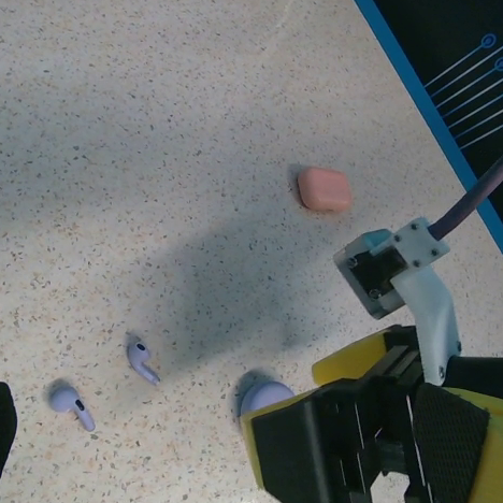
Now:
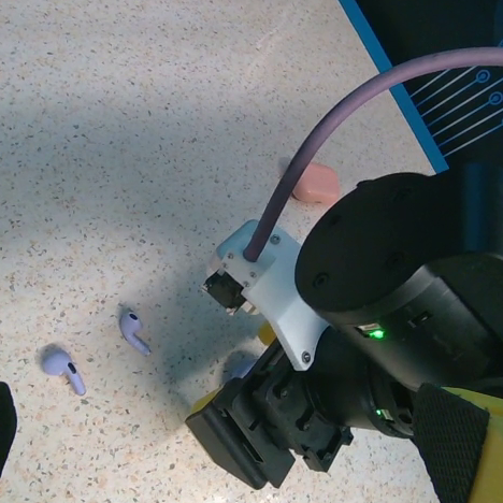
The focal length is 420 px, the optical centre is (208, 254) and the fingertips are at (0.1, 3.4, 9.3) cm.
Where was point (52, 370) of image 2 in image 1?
[60, 407]
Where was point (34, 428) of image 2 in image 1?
[44, 467]
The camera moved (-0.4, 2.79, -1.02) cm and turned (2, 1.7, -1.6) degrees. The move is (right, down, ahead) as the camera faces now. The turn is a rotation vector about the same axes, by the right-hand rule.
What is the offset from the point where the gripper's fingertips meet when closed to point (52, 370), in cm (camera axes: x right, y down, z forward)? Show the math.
Same point in image 1: (60, 407)
Lens distortion: small
Without the rotation = (60, 407) rotated by (-2, -1.7, 1.6) degrees = (39, 421)
Parallax in y = 421 − 370 = 51 px
Pixels from centre = 421 − 254 = 167 px
Depth = (focal length × move down − pixels from centre × move ahead) / parallax = (420 × 2.79 − 167 × (-1.02)) / 51 = (1171.8 − (-170.34)) / 51 = 1342.14 / 51 = 26.3 cm
Right of the camera = (x − centre x) × depth / focal length = (52 − 208) × 26.3 / 420 = -9.8 cm
Down from the camera = (y − centre y) × depth / focal length = (370 − 254) × 26.3 / 420 = 7.3 cm
From the fingertips = (right, down, depth) − fingertips = (-9.8, 7.3, 26.3) − (0.1, 3.4, 9.3) = (-9.9, 3.9, 17.0) cm
Between the fingers? no
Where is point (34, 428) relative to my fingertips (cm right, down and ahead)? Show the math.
Same point in image 1: (44, 467)
Lens distortion: small
Without the rotation = (44, 467) rotated by (-2, -1.7, 1.6) degrees = (20, 484)
Parallax in y = 484 − 428 = 56 px
Pixels from centre = 484 − 254 = 230 px
Depth = (focal length × move down − pixels from centre × move ahead) / parallax = (420 × 2.79 − 230 × (-1.02)) / 56 = (1171.8 − (-234.6)) / 56 = 1406.4 / 56 = 25.1 cm
Right of the camera = (x − centre x) × depth / focal length = (34 − 208) × 25.1 / 420 = -10.4 cm
Down from the camera = (y − centre y) × depth / focal length = (428 − 254) × 25.1 / 420 = 10.4 cm
From the fingertips = (right, down, depth) − fingertips = (-10.4, 10.4, 25.1) − (0.1, 3.4, 9.3) = (-10.5, 7.0, 15.8) cm
Between the fingers? no
